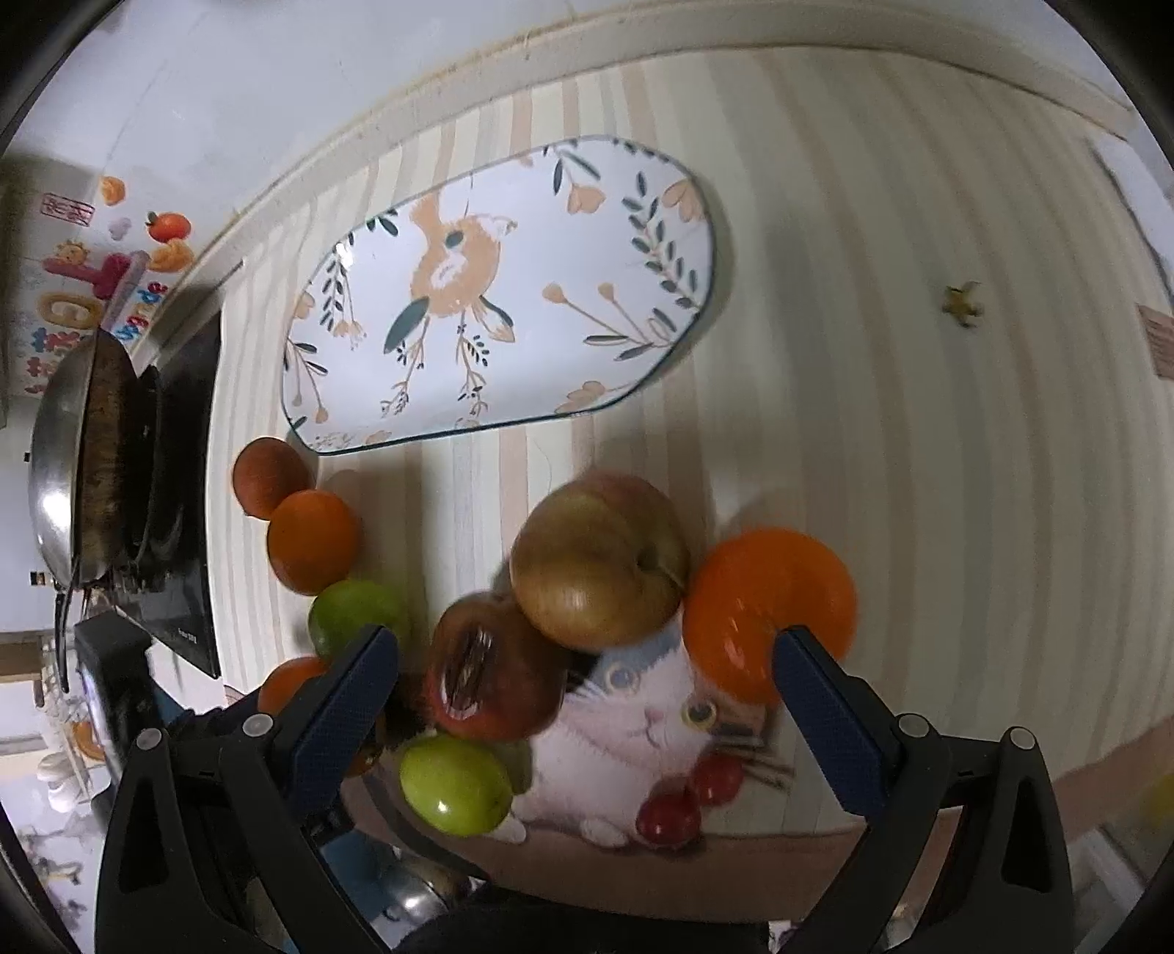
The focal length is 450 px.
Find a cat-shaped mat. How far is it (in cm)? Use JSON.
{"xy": [646, 734], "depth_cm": 19.1}
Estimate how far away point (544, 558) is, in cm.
14.9
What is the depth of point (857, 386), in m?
0.166
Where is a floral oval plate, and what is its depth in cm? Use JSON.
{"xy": [514, 294], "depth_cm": 21.5}
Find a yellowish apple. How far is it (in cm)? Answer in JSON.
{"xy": [599, 562], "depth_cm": 14.2}
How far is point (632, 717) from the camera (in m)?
0.194
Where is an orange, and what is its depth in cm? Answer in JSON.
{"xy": [764, 610], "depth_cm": 13.3}
